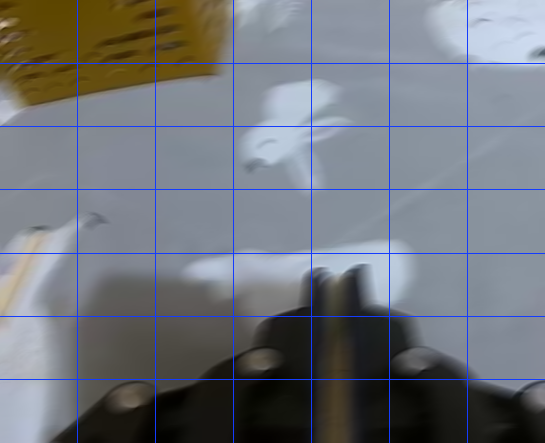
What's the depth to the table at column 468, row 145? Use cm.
From the viewpoint of this photo, the table at column 468, row 145 is 16.0 centimeters away.
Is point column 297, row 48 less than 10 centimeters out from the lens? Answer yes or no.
no
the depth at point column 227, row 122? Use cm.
The distance between the camera and point column 227, row 122 comes out to 19.5 centimeters.
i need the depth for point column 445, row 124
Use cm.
The camera sees point column 445, row 124 at a depth of 16.9 centimeters.
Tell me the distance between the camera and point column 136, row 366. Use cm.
The estimated depth of point column 136, row 366 from the camera is 13.8 centimeters.
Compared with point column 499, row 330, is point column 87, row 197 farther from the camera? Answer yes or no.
yes
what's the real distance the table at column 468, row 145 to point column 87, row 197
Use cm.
The Euclidean distance from the table at column 468, row 145 to point column 87, row 197 measures 17.3 centimeters.
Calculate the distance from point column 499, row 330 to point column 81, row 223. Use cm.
Measured in 3D, the distance from point column 499, row 330 to point column 81, row 223 is 17.2 centimeters.
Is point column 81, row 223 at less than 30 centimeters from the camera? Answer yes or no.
yes
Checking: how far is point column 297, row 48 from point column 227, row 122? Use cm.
Measured point to point, point column 297, row 48 and point column 227, row 122 are 6.3 centimeters apart.
